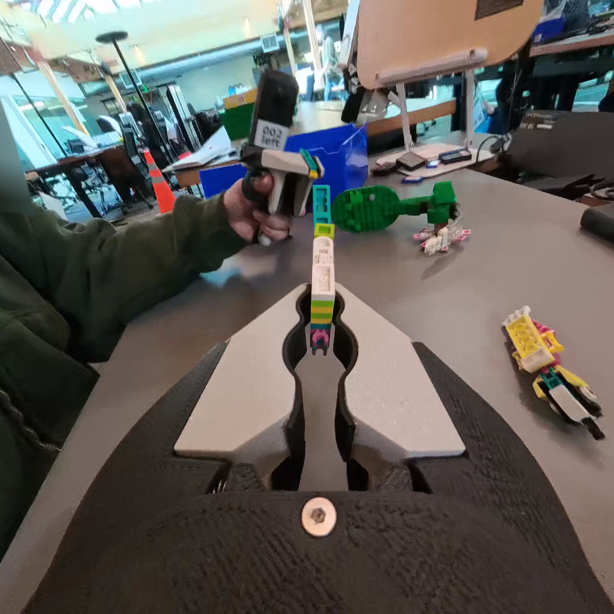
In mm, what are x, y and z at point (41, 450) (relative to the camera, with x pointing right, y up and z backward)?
(-226, -123, -264)

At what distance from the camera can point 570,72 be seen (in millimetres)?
1488

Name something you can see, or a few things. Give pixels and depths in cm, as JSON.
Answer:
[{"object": "blue bin", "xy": [335, 158], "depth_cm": 46.3}, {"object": "grey table", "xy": [465, 302], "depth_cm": 26.3}, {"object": "green lego tree", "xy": [385, 207], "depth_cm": 39.4}]

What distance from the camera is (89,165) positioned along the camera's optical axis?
13.753 feet

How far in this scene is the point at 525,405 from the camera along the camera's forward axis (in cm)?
17.7

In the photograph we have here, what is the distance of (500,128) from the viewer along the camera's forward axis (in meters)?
2.429

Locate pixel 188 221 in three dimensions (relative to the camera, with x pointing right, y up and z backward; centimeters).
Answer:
(-15.3, 11.2, -40.0)

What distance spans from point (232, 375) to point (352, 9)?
4.037ft

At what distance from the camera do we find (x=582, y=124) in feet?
1.432

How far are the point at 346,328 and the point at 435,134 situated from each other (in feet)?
11.318

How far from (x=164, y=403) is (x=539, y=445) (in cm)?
19.3

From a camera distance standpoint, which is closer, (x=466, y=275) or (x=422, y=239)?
(x=466, y=275)

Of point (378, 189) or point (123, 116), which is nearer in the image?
point (378, 189)

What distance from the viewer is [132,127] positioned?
172.30 inches

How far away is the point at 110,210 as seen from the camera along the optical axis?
470.1cm

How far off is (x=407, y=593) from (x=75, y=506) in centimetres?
25.1

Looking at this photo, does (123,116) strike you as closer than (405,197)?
No

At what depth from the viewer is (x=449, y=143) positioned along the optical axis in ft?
2.288
